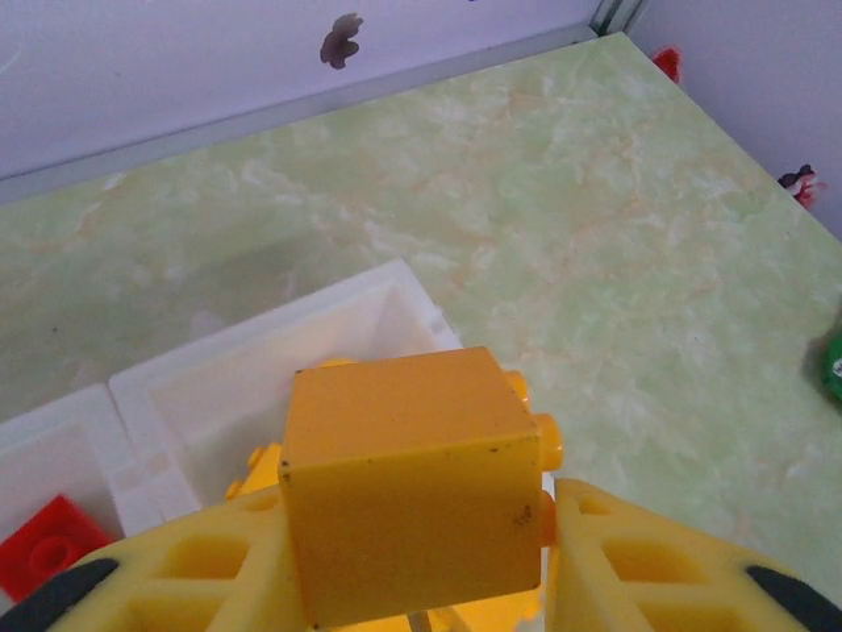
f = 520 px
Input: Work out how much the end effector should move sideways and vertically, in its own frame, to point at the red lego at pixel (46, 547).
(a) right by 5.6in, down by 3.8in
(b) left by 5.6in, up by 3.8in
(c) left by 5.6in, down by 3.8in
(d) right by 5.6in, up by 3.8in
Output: (c) left by 5.6in, down by 3.8in
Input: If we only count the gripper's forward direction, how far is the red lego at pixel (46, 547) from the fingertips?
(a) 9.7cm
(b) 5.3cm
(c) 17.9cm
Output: (b) 5.3cm
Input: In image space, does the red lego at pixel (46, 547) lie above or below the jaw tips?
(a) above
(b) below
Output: (b) below
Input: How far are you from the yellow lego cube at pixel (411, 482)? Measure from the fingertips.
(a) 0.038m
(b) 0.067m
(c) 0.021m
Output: (c) 0.021m
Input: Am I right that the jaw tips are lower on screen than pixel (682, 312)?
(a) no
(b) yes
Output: (b) yes
